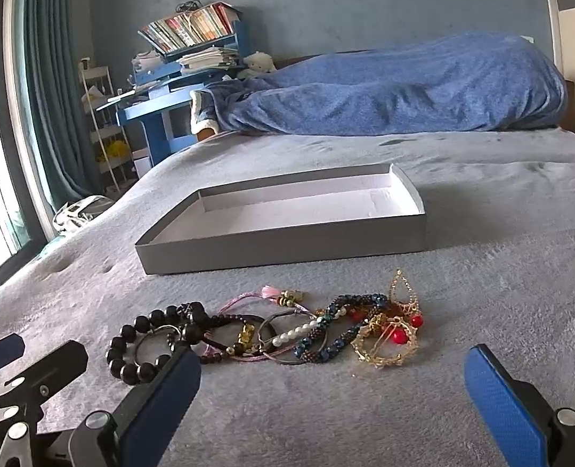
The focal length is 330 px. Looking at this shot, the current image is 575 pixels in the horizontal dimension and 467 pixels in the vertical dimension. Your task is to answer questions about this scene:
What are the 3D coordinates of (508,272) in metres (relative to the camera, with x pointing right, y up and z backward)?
(0.178, -0.029, -0.221)

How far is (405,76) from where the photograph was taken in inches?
41.93

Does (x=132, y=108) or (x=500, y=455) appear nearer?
(x=500, y=455)

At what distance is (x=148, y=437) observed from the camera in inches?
2.74

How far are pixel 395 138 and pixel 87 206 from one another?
1.58 meters

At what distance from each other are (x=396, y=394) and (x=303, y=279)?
0.462 feet

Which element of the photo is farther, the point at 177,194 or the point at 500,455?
the point at 177,194

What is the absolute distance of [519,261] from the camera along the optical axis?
23.2cm

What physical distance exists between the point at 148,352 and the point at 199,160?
73.9 cm

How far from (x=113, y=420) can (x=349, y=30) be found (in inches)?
79.04

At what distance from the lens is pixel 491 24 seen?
1.35 metres

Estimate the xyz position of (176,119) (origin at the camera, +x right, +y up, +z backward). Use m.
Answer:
(-0.789, 0.801, -2.120)

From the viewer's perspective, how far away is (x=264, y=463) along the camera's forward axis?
0.13 m

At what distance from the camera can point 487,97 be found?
33.62 inches

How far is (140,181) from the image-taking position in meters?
0.79

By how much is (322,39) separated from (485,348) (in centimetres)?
197.2

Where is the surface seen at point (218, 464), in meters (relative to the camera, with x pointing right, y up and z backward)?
(-0.037, -0.110, -0.128)

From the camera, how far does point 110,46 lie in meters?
1.91

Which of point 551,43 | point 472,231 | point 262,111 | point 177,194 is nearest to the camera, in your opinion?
point 472,231

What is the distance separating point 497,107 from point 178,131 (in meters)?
1.97

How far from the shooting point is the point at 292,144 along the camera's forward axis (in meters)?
0.92

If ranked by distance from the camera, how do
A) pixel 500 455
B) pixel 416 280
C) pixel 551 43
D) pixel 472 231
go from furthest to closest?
pixel 551 43
pixel 472 231
pixel 416 280
pixel 500 455

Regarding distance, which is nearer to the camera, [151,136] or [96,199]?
[96,199]
